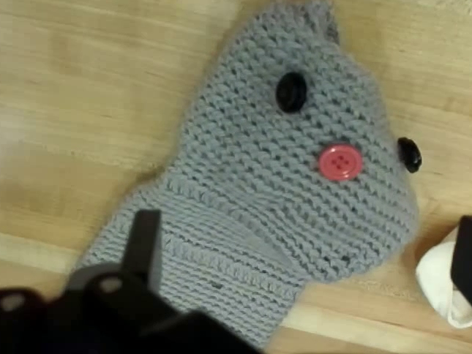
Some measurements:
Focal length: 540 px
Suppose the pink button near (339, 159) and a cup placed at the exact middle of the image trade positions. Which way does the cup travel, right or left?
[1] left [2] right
[2]
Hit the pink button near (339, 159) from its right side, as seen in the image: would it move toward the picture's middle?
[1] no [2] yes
[2]
